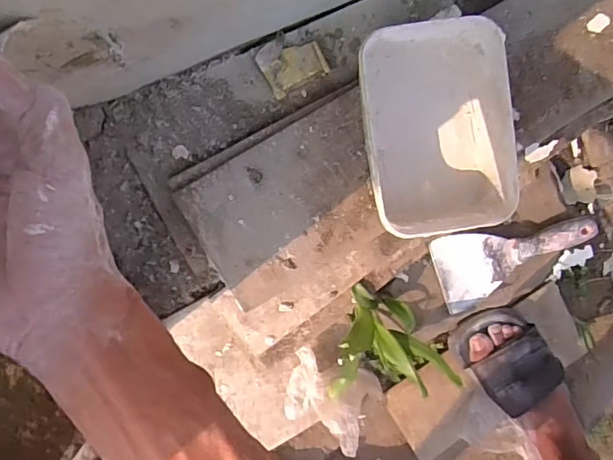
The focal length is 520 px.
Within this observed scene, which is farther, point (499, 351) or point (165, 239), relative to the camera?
point (499, 351)

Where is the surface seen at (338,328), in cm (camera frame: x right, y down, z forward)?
(4.2, 12.9, 68.8)

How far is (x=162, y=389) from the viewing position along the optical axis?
232 mm

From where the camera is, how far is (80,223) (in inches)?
9.10

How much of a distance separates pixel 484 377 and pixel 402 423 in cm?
13.2

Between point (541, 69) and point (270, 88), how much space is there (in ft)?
0.992

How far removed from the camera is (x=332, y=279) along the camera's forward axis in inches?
23.83

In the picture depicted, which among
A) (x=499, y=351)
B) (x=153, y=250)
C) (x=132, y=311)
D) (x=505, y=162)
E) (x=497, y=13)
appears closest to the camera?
(x=132, y=311)

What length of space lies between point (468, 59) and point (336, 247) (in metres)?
0.249

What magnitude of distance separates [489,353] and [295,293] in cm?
28.7

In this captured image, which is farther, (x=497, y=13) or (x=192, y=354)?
(x=192, y=354)

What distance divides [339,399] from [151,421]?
0.469 metres

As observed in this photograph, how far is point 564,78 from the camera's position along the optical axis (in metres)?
0.570

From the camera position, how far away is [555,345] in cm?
75.0

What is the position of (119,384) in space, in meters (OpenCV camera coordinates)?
(-0.080, 0.066, 0.230)

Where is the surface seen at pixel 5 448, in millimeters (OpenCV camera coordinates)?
(-171, 124, 310)

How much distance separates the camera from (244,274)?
580mm

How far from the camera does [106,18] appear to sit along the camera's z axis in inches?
13.69

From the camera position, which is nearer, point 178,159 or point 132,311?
point 132,311

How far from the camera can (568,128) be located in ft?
2.003

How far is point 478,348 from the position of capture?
2.278 ft

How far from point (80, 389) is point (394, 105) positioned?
0.434m

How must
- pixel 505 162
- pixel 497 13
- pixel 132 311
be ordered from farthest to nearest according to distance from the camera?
pixel 497 13, pixel 505 162, pixel 132 311
